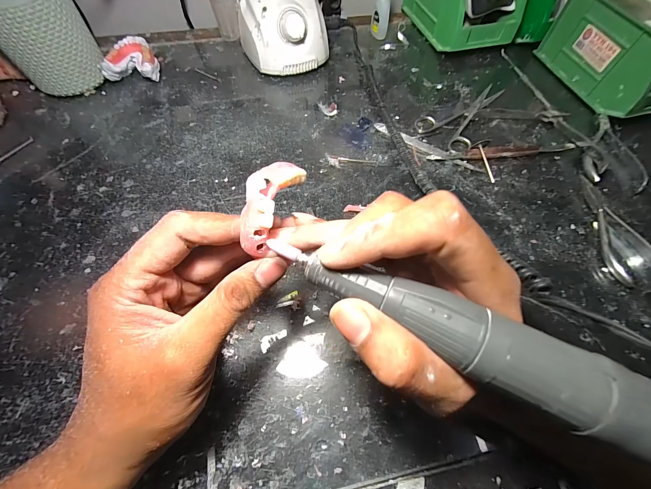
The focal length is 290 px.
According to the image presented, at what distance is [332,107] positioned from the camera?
35.4 cm

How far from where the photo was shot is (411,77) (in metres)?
0.40

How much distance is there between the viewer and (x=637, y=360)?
226mm

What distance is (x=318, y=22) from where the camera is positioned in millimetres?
362

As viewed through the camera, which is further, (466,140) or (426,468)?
(466,140)

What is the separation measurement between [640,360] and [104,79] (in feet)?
2.08

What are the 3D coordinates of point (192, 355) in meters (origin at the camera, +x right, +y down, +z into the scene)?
(-0.059, 0.049, 0.127)

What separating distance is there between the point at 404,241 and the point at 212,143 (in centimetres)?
30.3

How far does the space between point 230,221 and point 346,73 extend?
1.151ft

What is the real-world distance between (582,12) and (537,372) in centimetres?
50.0

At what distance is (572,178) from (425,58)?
0.852 feet

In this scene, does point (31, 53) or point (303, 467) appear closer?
point (303, 467)

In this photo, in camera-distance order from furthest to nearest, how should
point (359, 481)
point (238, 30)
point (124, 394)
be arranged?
point (238, 30) → point (359, 481) → point (124, 394)

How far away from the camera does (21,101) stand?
36.0cm

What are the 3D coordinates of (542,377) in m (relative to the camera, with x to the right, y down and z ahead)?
(0.072, 0.044, 0.095)

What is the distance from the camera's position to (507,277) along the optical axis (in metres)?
0.11

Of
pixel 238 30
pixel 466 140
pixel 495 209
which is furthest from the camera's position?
pixel 238 30

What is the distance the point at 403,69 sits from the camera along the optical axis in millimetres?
405

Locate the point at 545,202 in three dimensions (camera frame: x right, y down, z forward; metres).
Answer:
(0.231, -0.044, 0.299)

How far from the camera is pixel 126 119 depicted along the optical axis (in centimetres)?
34.4

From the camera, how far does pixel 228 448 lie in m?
0.19

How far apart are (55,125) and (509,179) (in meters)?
0.53
